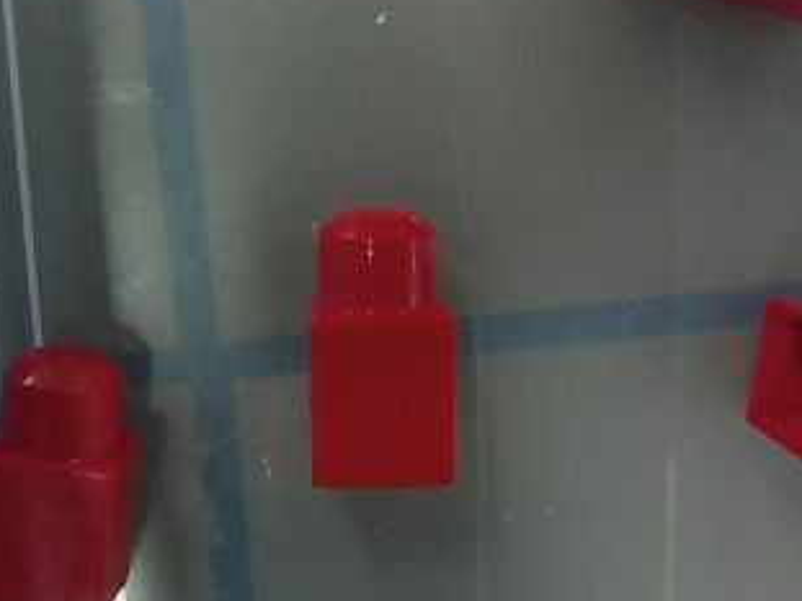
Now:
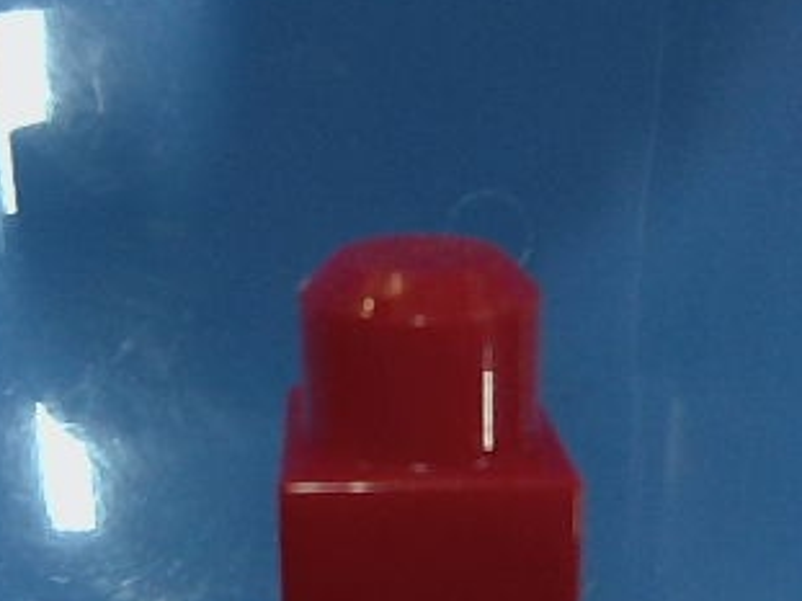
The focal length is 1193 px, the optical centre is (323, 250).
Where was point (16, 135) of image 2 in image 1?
out of view
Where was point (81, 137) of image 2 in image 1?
out of view
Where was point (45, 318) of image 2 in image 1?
out of view
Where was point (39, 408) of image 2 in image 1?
out of view
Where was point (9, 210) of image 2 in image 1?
out of view
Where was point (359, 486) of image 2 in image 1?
moved
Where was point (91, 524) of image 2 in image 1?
out of view
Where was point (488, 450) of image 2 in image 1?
moved
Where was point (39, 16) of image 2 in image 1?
out of view
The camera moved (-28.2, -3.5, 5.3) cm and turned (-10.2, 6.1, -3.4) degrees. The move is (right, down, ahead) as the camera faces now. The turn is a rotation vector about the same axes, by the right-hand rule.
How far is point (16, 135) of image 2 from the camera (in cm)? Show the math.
In image 1: out of view, so can't triangulate
Depth by eye ~ 18.3 cm
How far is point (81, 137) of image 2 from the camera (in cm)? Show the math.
In image 1: out of view, so can't triangulate
Depth by eye ~ 18.5 cm
